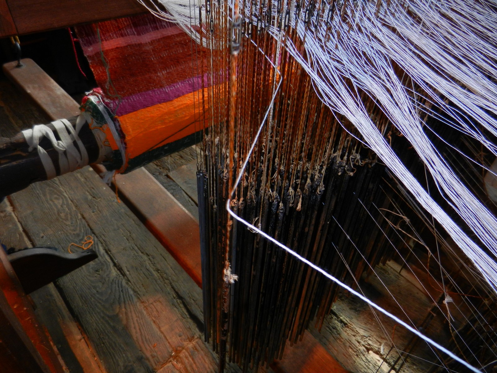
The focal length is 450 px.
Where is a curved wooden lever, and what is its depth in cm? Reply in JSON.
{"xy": [46, 265], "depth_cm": 105.8}
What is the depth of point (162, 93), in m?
1.014
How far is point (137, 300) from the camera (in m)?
1.079
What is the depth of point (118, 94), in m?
0.958
